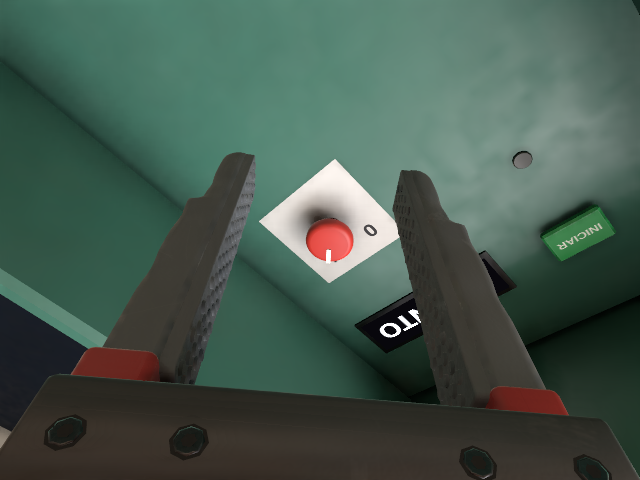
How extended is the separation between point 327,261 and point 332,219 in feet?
0.106

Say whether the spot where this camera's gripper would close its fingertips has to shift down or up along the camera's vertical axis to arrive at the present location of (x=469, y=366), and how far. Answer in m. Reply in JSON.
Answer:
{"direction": "down", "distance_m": 0.046}

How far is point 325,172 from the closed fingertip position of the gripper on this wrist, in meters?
0.139

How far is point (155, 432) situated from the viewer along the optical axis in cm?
5.6

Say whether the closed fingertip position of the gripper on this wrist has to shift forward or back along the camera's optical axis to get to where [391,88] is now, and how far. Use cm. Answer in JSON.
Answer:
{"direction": "forward", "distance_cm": 10.1}

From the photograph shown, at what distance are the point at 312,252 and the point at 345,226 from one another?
3.1 centimetres

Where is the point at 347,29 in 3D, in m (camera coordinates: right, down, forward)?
(0.016, -0.120, 0.251)

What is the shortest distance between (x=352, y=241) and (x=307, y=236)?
32 millimetres

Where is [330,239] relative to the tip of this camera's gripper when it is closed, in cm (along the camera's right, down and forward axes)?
(0.5, 2.1, 14.1)

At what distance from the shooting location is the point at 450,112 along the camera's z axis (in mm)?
272

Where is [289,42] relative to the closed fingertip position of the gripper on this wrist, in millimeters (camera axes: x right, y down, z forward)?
(-20, -94, 92)

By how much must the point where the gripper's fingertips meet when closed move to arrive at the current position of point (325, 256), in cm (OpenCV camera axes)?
(0.2, 3.4, 15.0)

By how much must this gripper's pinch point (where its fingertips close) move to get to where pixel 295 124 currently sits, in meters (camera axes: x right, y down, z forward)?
(-0.018, -0.053, 0.120)

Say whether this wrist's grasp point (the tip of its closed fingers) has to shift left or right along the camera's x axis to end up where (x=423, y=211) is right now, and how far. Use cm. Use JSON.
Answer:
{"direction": "right", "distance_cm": 3.0}

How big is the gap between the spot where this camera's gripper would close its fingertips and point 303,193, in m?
0.149

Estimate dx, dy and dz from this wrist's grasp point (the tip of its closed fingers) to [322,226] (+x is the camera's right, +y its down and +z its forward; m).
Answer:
(-0.001, 0.013, 0.137)

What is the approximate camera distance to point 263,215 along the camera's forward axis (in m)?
0.330

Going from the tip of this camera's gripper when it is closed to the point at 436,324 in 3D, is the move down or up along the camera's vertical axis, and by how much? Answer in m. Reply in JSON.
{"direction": "down", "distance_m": 0.042}

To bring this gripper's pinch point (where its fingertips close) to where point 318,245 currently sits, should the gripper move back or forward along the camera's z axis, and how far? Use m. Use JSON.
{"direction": "forward", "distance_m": 0.145}

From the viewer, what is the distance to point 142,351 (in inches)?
2.99
